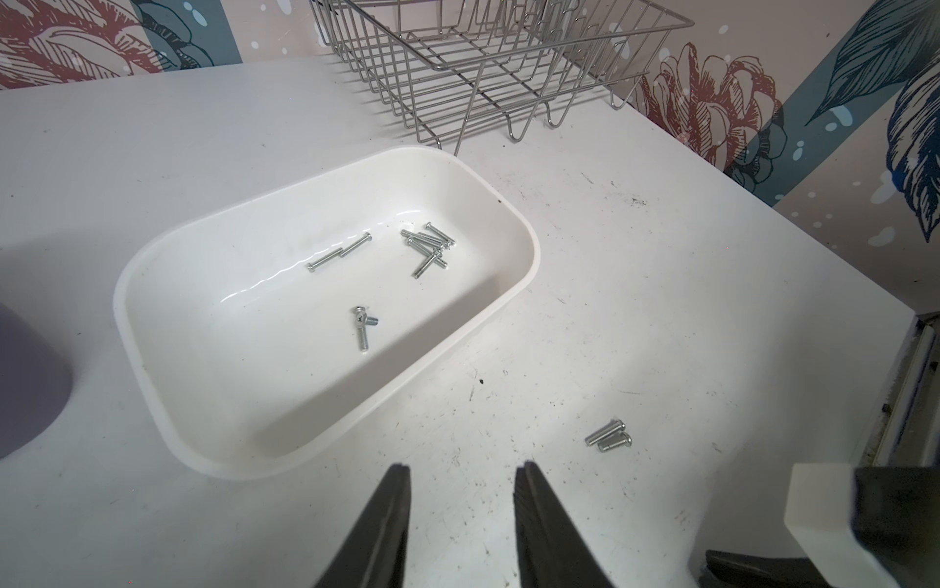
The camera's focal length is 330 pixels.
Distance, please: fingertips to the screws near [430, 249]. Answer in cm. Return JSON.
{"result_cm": 23.5}
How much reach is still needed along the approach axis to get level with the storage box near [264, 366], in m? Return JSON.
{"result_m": 0.120}
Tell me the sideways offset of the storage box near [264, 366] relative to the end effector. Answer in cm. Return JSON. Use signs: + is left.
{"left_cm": 13.9}
